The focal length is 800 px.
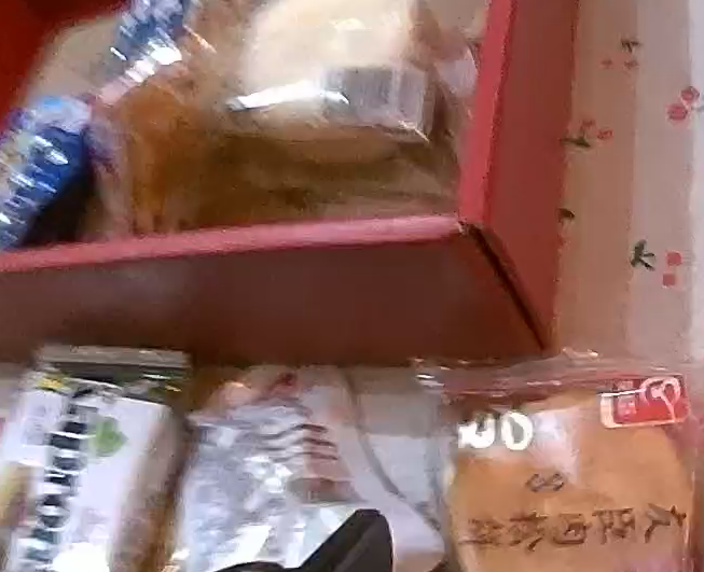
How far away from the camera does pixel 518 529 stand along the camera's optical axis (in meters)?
0.15

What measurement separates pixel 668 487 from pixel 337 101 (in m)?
0.12

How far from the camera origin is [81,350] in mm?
239

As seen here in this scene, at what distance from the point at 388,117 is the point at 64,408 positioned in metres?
0.12

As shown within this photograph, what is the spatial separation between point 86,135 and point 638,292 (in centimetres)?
20.0

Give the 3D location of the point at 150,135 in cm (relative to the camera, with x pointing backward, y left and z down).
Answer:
(-20.3, 5.4, -3.9)

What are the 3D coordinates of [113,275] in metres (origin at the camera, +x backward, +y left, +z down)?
(-0.188, 0.058, -0.003)

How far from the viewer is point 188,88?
0.21m

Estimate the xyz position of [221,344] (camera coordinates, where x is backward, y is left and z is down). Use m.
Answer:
(-0.218, 0.036, 0.015)

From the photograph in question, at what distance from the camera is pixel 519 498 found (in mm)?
157

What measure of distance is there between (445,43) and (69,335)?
5.51 inches

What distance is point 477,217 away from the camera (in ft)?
0.46

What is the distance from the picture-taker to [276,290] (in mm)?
179

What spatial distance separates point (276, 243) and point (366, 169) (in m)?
0.07

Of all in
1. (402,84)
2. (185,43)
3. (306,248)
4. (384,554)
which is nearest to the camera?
(384,554)

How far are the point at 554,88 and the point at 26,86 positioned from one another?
27.4 centimetres

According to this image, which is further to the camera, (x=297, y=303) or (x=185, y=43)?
(x=185, y=43)

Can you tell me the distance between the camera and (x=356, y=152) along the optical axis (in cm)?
21.5

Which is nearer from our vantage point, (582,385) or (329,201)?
(582,385)

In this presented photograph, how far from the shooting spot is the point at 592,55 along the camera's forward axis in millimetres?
232

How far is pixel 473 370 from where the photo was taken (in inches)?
7.82

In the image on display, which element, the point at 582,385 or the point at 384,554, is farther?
the point at 582,385

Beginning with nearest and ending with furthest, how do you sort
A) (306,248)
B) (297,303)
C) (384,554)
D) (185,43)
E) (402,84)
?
(384,554), (306,248), (297,303), (402,84), (185,43)
